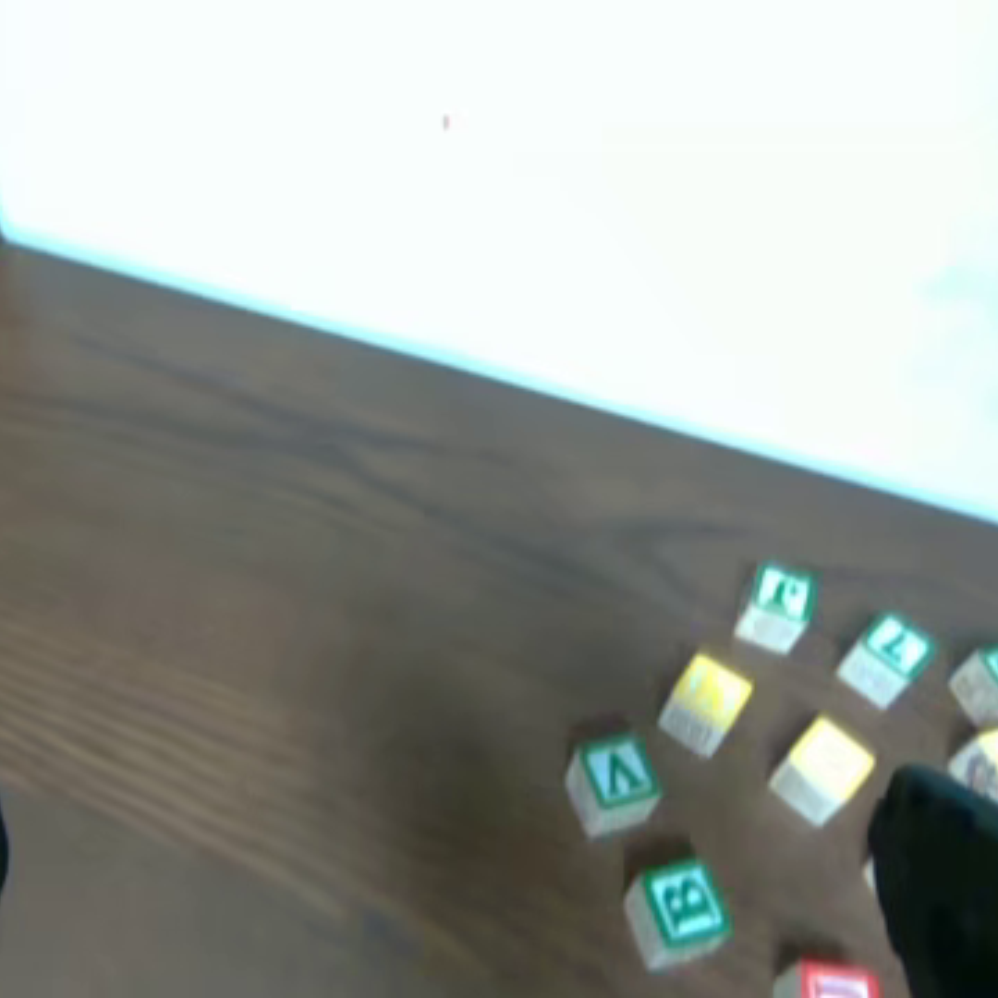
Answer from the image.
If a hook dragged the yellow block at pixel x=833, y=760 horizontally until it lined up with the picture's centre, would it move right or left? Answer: left
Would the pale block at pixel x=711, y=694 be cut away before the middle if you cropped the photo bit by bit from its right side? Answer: yes
